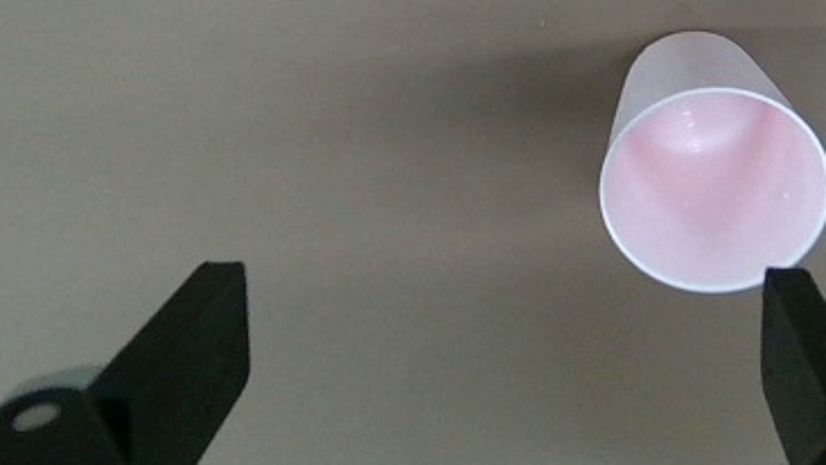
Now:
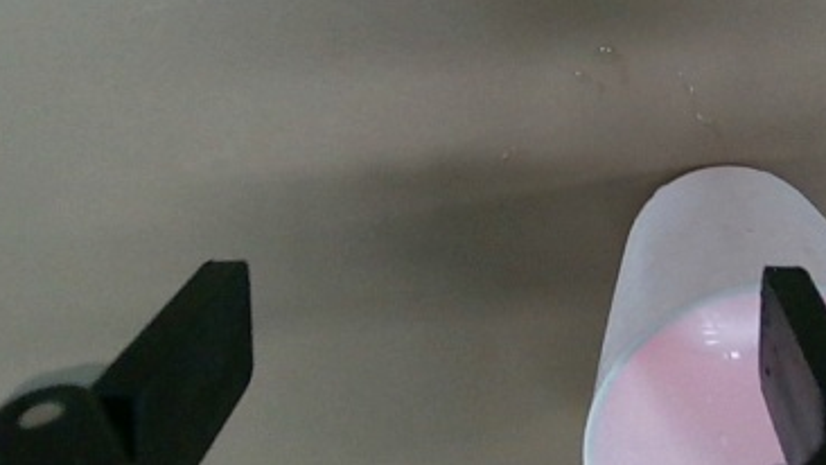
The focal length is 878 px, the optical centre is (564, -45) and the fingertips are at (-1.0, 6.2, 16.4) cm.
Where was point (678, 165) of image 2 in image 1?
[659, 31]
